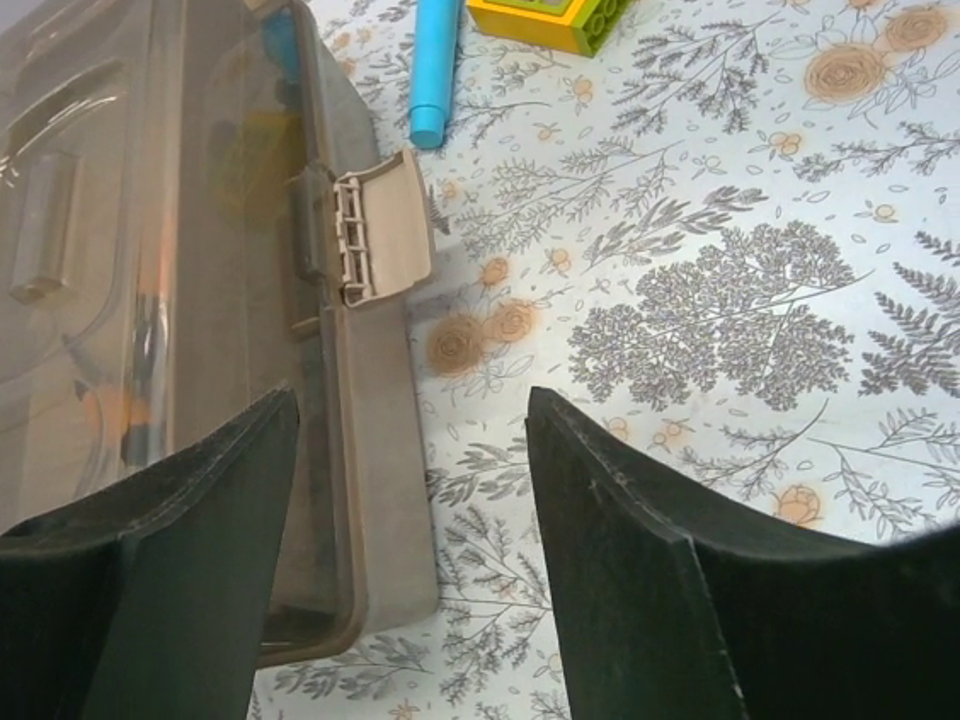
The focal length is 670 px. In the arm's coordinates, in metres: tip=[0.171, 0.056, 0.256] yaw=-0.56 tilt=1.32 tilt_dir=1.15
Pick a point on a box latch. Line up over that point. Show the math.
Box latch: at (383, 218)
Where the gripper would land: (641, 524)
Offset right in the picture ≈ -0.105 m
Offset up in the picture ≈ 0.166 m
Picture right, in the arm's axes = (cos(yaw), sin(yaw)) = (cos(-0.56), sin(-0.56)) = (0.847, -0.531)
Picture up, in the arm's axes = (-sin(yaw), cos(yaw)) = (0.531, 0.847)
Move = offset right · picture right + offset up · picture up = -0.105 · (0.847, -0.531) + 0.166 · (0.531, 0.847) = (-0.001, 0.196) m
New position = tip + move = (0.171, 0.056) + (-0.001, 0.196) = (0.170, 0.252) m
Length of the move = √((-0.001)² + 0.196²) = 0.196 m
Lined up already (within 0.02 m)? 0.196 ≥ 0.02, so no
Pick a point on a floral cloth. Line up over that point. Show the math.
Floral cloth: at (697, 235)
Where the gripper would land: (641, 524)
Offset right in the picture ≈ 0.052 m
Offset up in the picture ≈ 0.159 m
Picture right, in the arm's axes = (cos(yaw), sin(yaw)) = (cos(-0.56), sin(-0.56)) = (0.847, -0.531)
Picture up, in the arm's axes = (-sin(yaw), cos(yaw)) = (0.531, 0.847)
Move = offset right · picture right + offset up · picture up = 0.052 · (0.847, -0.531) + 0.159 · (0.531, 0.847) = (0.128, 0.107) m
New position = tip + move = (0.171, 0.056) + (0.128, 0.107) = (0.299, 0.163) m
Length of the move = √(0.128² + 0.107²) = 0.167 m
Lined up already (within 0.02 m)? 0.167 ≥ 0.02, so no
